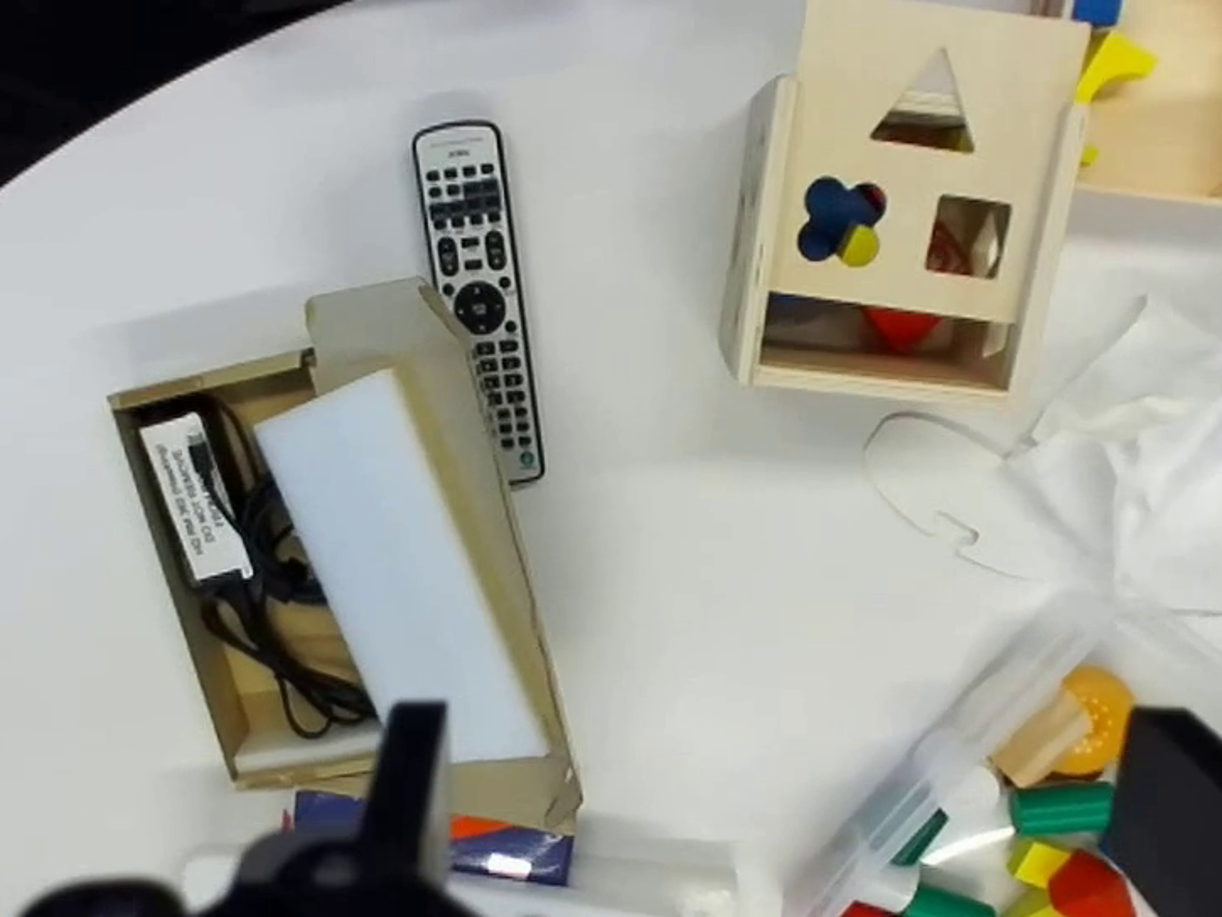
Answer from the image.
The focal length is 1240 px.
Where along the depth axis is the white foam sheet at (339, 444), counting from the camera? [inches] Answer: 28.2 in
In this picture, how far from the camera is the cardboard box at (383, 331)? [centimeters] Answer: 68.5 cm
